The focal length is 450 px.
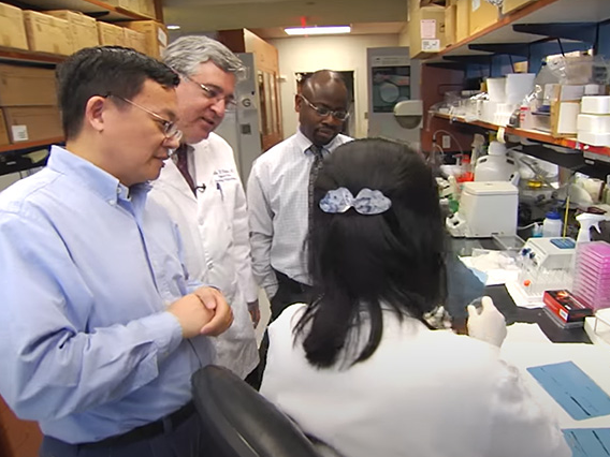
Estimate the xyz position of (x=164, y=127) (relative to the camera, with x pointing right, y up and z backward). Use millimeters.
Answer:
(-313, 228, -1032)

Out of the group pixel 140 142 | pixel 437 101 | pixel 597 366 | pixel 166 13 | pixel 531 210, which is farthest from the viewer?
pixel 166 13

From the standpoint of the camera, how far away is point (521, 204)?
2.70 meters

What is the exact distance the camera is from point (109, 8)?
10.8ft

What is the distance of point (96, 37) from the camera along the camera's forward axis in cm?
302

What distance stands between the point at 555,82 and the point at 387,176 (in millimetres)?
1572

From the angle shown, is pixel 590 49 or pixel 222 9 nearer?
pixel 590 49

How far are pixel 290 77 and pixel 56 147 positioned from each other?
6.80m

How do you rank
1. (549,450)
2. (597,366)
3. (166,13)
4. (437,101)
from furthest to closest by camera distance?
(166,13), (437,101), (597,366), (549,450)

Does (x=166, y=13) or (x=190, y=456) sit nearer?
(x=190, y=456)

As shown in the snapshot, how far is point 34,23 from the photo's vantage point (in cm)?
247

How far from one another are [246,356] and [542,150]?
2141 millimetres

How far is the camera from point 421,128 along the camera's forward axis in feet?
15.1

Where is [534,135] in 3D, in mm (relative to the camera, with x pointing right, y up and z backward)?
(923, 373, -1742)

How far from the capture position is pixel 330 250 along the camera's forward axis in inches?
30.0

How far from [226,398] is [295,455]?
14 centimetres

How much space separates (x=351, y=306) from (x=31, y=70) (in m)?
2.64

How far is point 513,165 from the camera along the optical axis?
2742 millimetres

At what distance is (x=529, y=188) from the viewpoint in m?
2.82

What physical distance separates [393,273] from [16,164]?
2950mm

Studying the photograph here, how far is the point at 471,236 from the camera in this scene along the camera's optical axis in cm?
236

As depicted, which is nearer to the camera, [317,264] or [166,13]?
[317,264]

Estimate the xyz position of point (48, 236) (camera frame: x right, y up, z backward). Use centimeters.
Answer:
(-47, -2, -86)
